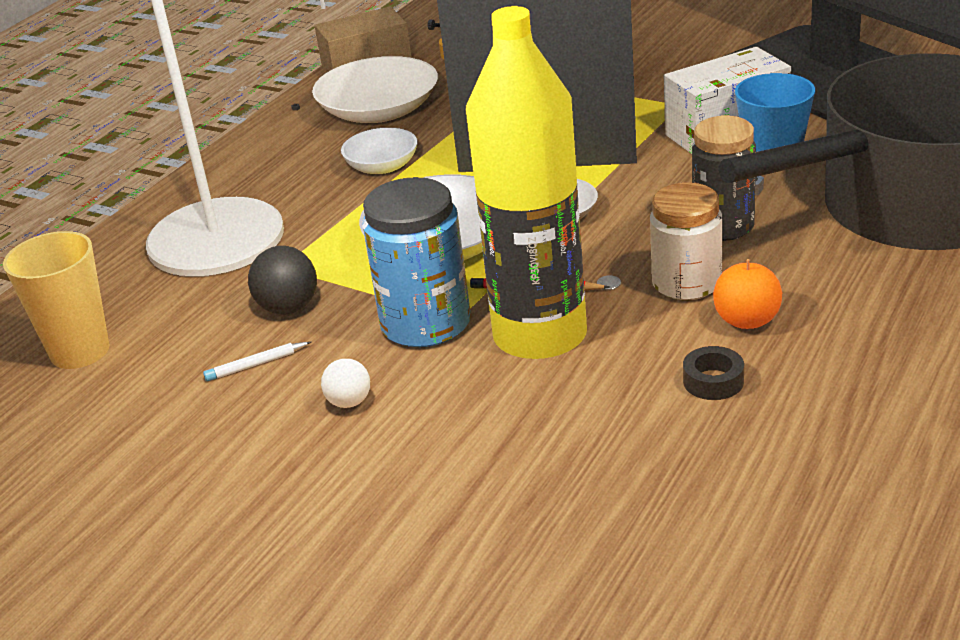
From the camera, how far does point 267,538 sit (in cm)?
106.2

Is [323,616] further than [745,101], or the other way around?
[745,101]

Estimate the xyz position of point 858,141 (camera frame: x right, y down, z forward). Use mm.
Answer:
(353, -167, 1261)

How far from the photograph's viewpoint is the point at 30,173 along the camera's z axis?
3.667 m

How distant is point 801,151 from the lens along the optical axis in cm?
122.4

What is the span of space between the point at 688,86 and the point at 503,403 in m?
0.490

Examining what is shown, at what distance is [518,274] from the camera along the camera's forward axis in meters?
1.170

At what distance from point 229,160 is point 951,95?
0.814 meters

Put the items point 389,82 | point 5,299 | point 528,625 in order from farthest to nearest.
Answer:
point 389,82, point 5,299, point 528,625

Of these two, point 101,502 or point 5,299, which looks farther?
point 5,299

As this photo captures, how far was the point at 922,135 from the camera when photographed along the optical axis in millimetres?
1437

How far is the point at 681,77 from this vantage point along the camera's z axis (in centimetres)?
149.2

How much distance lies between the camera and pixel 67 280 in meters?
1.220

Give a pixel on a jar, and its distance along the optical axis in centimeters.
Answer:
(706,160), 130.0 centimeters

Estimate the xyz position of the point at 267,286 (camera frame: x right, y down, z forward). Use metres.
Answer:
(-0.201, -0.032, 1.279)

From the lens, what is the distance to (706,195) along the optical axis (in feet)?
4.062

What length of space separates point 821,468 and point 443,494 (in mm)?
300

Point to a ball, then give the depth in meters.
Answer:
[282,279], 1.277 meters

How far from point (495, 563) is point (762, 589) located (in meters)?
0.197
